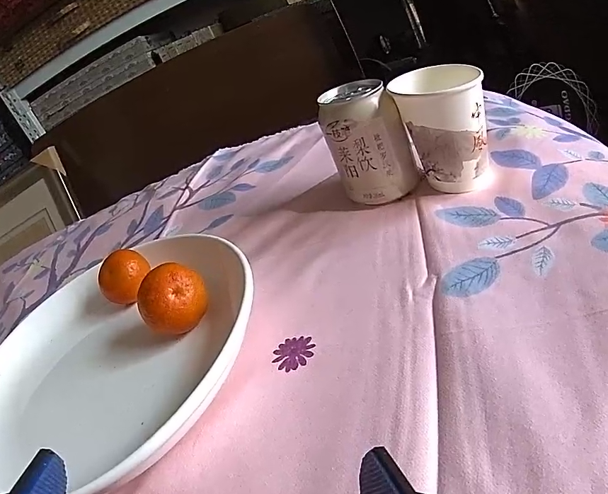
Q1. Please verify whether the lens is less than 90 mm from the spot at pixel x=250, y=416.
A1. No

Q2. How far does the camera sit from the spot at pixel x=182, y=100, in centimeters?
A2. The depth is 108.0 cm.

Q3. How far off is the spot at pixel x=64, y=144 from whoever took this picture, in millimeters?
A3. 1105 mm or so.

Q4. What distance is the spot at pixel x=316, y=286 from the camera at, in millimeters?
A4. Close to 287 mm.

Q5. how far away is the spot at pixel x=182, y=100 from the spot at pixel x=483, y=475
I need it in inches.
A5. Straight line: 43.9 in.

